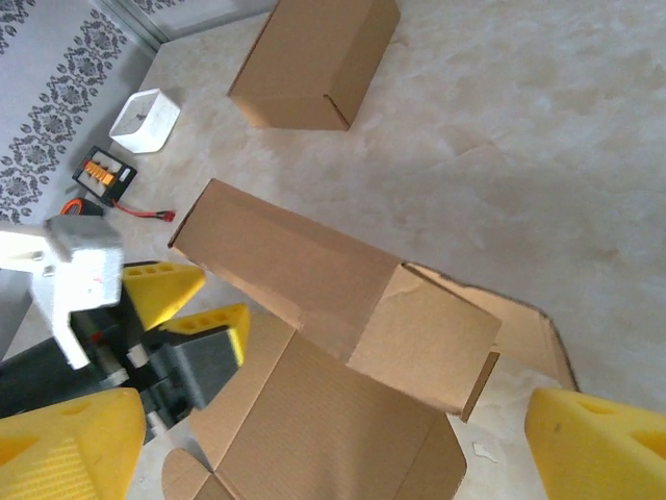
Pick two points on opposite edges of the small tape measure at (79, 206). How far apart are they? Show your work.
Real span: about 5.5 cm
Edges: (63, 206), (99, 206)
Span in pixels = 99 - 63 = 36 px
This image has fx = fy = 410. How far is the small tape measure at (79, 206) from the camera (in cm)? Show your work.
Distance = focal length * real span / span in pixels = 410 * 5.5 / 36 = 62.6 cm
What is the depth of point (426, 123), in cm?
38.5
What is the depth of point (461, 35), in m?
0.41
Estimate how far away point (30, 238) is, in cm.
20.7
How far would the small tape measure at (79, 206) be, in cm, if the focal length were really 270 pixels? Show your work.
Distance = focal length * real span / span in pixels = 270 * 5.5 / 36 = 41.2 cm
